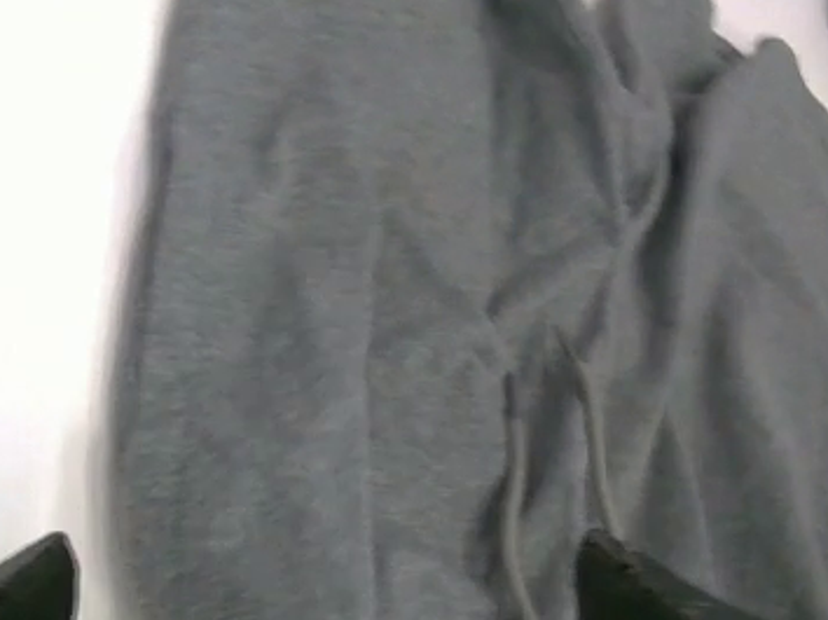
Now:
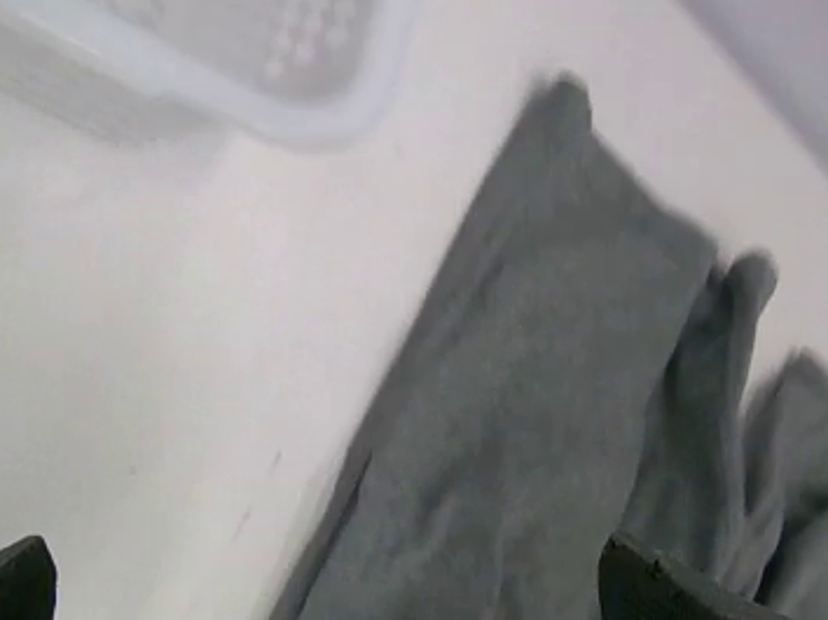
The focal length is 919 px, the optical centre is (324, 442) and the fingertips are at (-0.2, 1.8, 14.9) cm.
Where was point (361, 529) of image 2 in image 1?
[192, 180]
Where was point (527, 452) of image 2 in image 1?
[356, 77]
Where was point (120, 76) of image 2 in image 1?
out of view
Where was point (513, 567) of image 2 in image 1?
[389, 200]
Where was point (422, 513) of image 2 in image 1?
[258, 157]
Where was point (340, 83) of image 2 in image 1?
out of view
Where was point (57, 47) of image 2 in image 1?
out of view
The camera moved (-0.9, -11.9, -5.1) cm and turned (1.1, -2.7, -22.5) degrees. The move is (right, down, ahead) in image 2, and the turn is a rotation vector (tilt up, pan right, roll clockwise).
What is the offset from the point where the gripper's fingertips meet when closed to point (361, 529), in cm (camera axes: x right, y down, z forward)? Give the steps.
Same point in image 1: (192, 180)
Lens distortion: small
With the camera's turn undone = (192, 180) rotated by (-1.1, 2.7, 22.5) degrees = (341, 177)
Disparity in y = 177 − 529 = -352 px
Pixels from centre = 177 − 442 = -265 px
Depth = (focal length × move down − pixels from centre × move ahead) / disparity = (919 × (-11.9) − (-265) × (-5.1)) / (-352) = (-10936.1 − 1351.5) / (-352) = -12287.6 / (-352) = 34.9 cm
Right of the camera = (x − centre x) × depth / focal length = (361 − 324) × 34.9 / 919 = 1.4 cm
Down from the camera = (y − centre y) × depth / focal length = (529 − 442) × 34.9 / 919 = 3.3 cm
From the fingertips = (right, down, depth) − fingertips = (1.4, 3.3, 34.9) − (-0.2, 1.8, 14.9) = (1.6, 1.5, 20.0) cm
Between the fingers? no
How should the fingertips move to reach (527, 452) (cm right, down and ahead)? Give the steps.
Same point in image 1: (356, 77)
Lens distortion: small
With the camera's turn undone = (356, 77) rotated by (-1.1, 2.7, 22.5) degrees = (532, 143)
Disparity in y = 143 − 452 = -309 px
Pixels from centre = 143 − 442 = -299 px
Depth = (focal length × move down − pixels from centre × move ahead) / disparity = (919 × (-11.9) − (-299) × (-5.1)) / (-309) = (-10936.1 − 1524.9) / (-309) = -12461 / (-309) = 40.3 cm
Right of the camera = (x − centre x) × depth / focal length = (527 − 324) × 40.3 / 919 = 8.9 cm
Down from the camera = (y − centre y) × depth / focal length = (452 − 442) × 40.3 / 919 = 0.4 cm
From the fingertips = (right, down, depth) − fingertips = (8.9, 0.4, 40.3) − (-0.2, 1.8, 14.9) = (9.1, -1.4, 25.4) cm
Between the fingers? no
